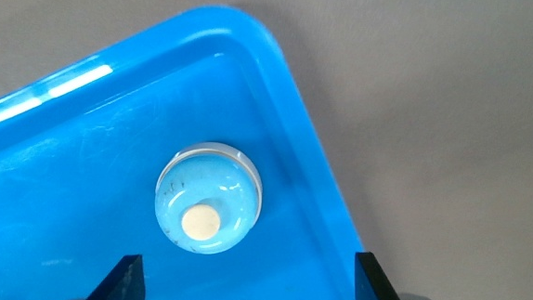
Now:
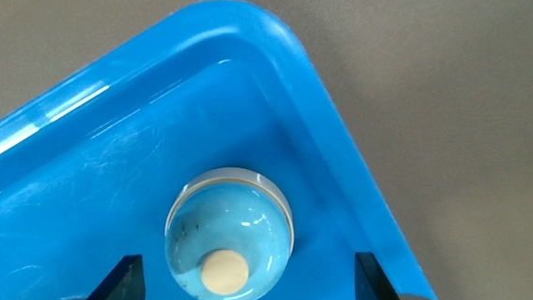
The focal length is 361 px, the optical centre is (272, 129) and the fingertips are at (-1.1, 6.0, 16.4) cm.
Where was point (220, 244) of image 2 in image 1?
[200, 200]
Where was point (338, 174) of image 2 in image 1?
[300, 156]
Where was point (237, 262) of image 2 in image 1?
[211, 215]
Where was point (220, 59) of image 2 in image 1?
[215, 53]
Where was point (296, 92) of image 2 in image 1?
[273, 86]
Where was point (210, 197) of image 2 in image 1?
[196, 163]
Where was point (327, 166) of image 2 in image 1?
[292, 149]
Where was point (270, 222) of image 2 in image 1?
[243, 190]
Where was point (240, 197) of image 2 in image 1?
[221, 166]
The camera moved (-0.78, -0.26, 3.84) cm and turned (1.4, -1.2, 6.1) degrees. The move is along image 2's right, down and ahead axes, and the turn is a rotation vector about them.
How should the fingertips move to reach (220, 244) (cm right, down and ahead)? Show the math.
Match in image 1: (200, 200)
Lens distortion: small
With the camera's turn undone = (200, 200) rotated by (-1.4, 1.2, -6.1) degrees = (216, 216)
Shift in y = 216 − 244 = -28 px
Pixels from centre = 216 − 129 = 87 px
Depth = (focal length × move down − pixels from centre × move ahead) / shift = (361 × (-0.26) − 87 × 3.84) / (-28) = (-93.86 − 334.08) / (-28) = -427.94 / (-28) = 15.3 cm
Right of the camera = (x − centre x) × depth / focal length = (220 − 272) × 15.3 / 361 = -2.2 cm
Down from the camera = (y − centre y) × depth / focal length = (244 − 129) × 15.3 / 361 = 4.9 cm
From the fingertips = (right, down, depth) − fingertips = (-2.2, 4.9, 15.3) − (-1.1, 6.0, 16.4) = (-1.1, -1.1, -1.1) cm
Is that point where the fingertips would close? maybe
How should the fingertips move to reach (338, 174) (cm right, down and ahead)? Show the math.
Match in image 1: (300, 156)
Lens distortion: small
With the camera's turn undone = (300, 156) rotated by (-1.4, 1.2, -6.1) degrees = (311, 161)
Shift in x = 311 − 338 = -27 px
Pixels from centre = 311 − 272 = 39 px
Depth = (focal length × move right − pixels from centre × move ahead) / shift = (361 × (-0.78) − 39 × 3.84) / (-27) = (-281.58 − 149.76) / (-27) = -431.34 / (-27) = 16.0 cm
Right of the camera = (x − centre x) × depth / focal length = (338 − 272) × 16.0 / 361 = 2.9 cm
Down from the camera = (y − centre y) × depth / focal length = (174 − 129) × 16.0 / 361 = 2.0 cm
From the fingertips = (right, down, depth) − fingertips = (2.9, 2.0, 16.0) − (-1.1, 6.0, 16.4) = (4.0, -4.0, -0.4) cm
Is that point where the fingertips would close? no
